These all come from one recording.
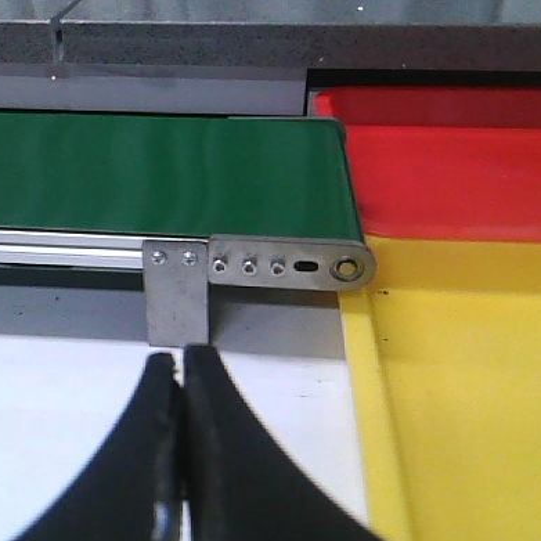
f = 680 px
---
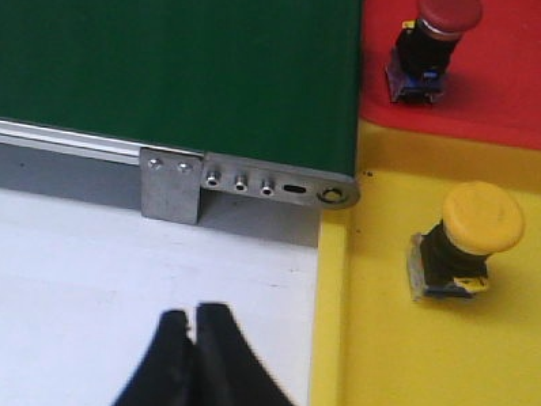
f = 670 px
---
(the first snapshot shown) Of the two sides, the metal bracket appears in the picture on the left.
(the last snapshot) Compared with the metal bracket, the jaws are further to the right in the image.
